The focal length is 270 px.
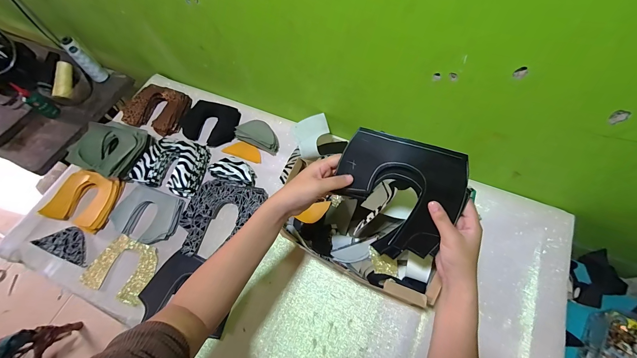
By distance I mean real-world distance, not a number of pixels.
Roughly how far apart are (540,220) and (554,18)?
1.413 feet

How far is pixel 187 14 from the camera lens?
1.898 feet

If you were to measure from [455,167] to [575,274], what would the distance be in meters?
0.59

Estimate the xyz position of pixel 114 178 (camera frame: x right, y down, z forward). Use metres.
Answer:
(-0.518, -0.001, 0.682)

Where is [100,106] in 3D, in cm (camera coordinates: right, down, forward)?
(-67.2, -22.3, 82.8)

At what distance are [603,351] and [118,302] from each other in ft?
3.34

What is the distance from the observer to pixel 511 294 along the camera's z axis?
1.751ft

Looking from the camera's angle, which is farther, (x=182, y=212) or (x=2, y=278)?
(x=2, y=278)

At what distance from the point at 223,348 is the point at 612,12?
76.4 cm

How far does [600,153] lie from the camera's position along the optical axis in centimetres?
44.9

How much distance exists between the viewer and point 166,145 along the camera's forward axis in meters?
0.70

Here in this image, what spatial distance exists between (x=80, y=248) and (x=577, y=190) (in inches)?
42.75

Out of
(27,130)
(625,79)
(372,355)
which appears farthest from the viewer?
(27,130)

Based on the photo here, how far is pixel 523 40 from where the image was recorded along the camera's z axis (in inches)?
14.17

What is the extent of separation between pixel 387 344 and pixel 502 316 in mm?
230

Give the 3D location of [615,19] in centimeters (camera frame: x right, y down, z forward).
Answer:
(33.8, -18.1, 30.6)

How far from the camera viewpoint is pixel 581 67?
0.36 m

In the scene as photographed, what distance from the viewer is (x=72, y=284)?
0.60 meters

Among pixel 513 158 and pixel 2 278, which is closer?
pixel 513 158

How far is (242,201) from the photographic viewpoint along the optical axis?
2.088ft

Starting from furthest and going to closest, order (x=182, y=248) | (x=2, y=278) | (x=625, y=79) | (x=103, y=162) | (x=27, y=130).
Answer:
(x=2, y=278) > (x=27, y=130) > (x=103, y=162) > (x=182, y=248) > (x=625, y=79)

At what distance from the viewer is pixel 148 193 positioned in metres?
0.67

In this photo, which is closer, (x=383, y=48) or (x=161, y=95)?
(x=383, y=48)
